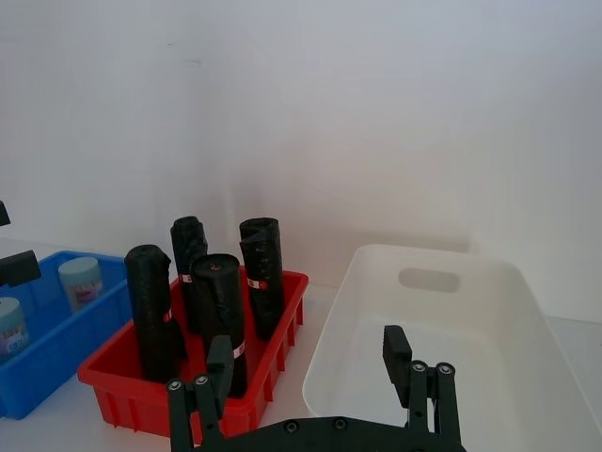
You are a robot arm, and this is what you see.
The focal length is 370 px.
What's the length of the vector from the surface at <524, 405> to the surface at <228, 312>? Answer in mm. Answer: Best guess: 299 millimetres.
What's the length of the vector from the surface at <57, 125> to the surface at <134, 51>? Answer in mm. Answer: Best guess: 214 millimetres.
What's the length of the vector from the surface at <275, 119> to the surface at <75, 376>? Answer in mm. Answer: Best guess: 420 millimetres.
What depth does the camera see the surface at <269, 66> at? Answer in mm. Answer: It's roughly 519 millimetres from the lens.
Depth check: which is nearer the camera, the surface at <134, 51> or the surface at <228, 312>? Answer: The surface at <228, 312> is the nearer one.
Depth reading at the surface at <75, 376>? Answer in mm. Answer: That's 432 millimetres.
